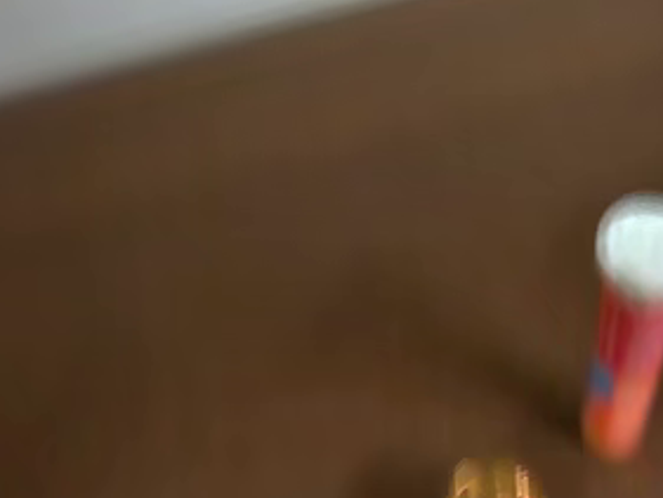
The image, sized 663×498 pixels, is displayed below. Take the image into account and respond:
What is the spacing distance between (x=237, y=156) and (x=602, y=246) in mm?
329

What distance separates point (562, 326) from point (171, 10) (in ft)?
1.25

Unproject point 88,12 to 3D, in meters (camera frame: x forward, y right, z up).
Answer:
(0.579, -0.180, 0.176)

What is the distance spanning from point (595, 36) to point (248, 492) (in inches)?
15.46

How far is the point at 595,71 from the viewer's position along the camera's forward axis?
0.52 metres

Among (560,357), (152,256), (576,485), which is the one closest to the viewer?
(576,485)

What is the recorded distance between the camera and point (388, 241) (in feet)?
1.49

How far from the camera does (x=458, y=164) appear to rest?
0.48m

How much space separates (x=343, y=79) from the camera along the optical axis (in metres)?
0.57

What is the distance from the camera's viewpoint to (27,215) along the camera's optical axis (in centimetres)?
54.3

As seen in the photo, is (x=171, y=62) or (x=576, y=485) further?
(x=171, y=62)

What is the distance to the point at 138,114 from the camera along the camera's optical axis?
595 millimetres

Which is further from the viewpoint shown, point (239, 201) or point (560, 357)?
point (239, 201)

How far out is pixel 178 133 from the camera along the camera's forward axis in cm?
56.8

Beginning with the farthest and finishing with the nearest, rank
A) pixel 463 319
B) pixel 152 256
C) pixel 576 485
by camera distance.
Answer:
1. pixel 152 256
2. pixel 463 319
3. pixel 576 485

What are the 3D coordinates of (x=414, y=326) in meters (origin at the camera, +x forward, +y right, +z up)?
(0.411, 0.045, -0.042)

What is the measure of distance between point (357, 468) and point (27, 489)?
0.17m

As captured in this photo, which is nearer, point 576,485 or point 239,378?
point 576,485

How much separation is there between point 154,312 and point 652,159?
12.28 inches

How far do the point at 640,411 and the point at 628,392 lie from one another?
2.2cm

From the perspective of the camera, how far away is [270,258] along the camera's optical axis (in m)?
0.47

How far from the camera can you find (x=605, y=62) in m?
0.52

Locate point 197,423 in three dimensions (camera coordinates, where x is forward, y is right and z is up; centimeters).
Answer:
(40.2, -6.9, -9.0)
